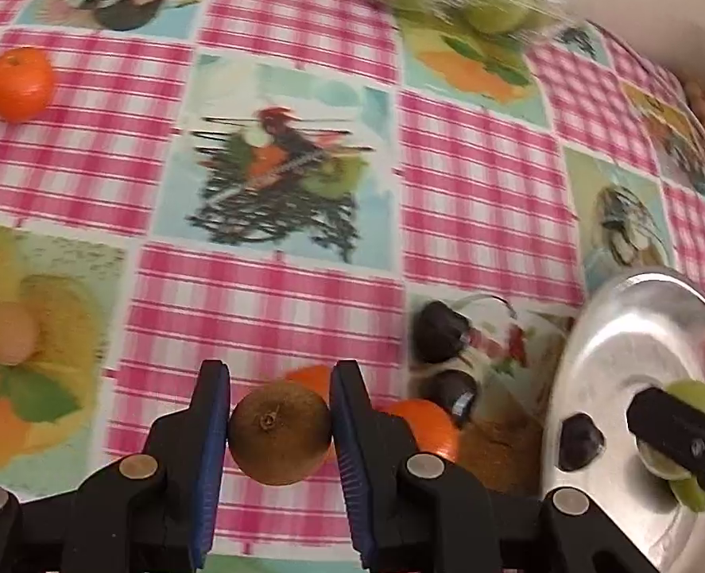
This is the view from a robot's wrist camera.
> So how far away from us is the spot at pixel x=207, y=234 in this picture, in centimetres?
21.2 cm
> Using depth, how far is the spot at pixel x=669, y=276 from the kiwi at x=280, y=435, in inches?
10.6 in
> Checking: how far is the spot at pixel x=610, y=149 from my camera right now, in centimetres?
33.2 cm
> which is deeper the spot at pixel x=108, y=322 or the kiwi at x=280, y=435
the spot at pixel x=108, y=322
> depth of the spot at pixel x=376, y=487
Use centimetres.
8.2 cm
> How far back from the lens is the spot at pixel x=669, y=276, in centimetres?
26.1 cm
